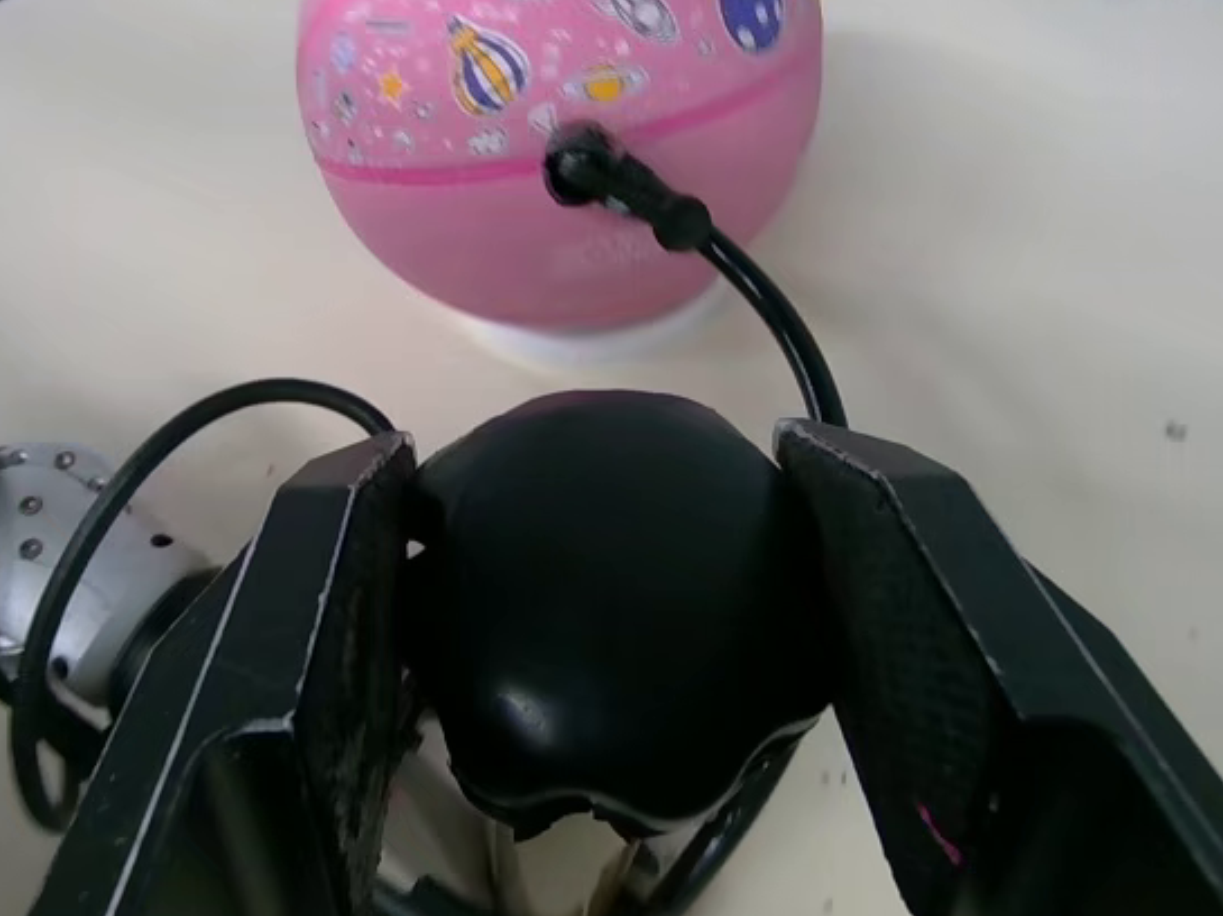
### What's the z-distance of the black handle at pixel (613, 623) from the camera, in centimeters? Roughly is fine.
8 cm

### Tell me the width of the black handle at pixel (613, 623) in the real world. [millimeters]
39 mm

